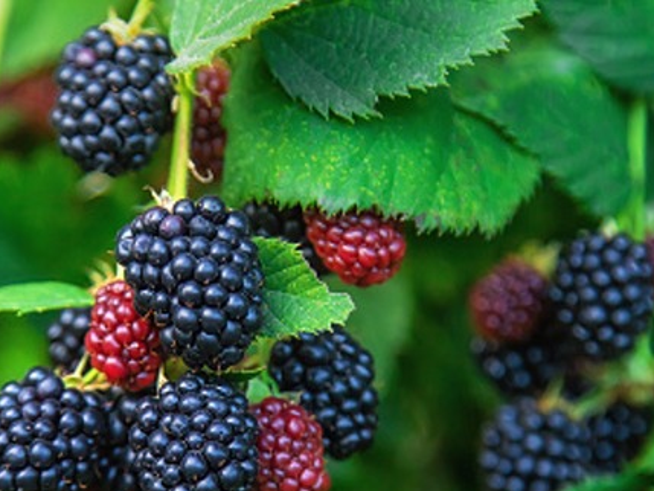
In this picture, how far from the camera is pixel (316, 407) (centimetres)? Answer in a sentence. Pixel (316, 407) has a depth from the camera of 30.4 centimetres.
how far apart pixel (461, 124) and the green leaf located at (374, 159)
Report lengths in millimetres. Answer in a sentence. The real-world distance between pixel (461, 124) and the green leaf located at (374, 159) is approximately 23 millimetres.
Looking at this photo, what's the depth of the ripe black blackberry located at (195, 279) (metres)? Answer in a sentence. The range from the camera to the ripe black blackberry located at (195, 279) is 0.280 metres.
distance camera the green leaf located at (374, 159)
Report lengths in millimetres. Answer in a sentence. From the viewpoint of this photo, the green leaf located at (374, 159) is 306 millimetres away.
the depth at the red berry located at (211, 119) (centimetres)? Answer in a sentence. From where the picture was taken, the red berry located at (211, 119) is about 31.8 centimetres away.
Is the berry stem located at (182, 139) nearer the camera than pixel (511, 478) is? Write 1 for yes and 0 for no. 1
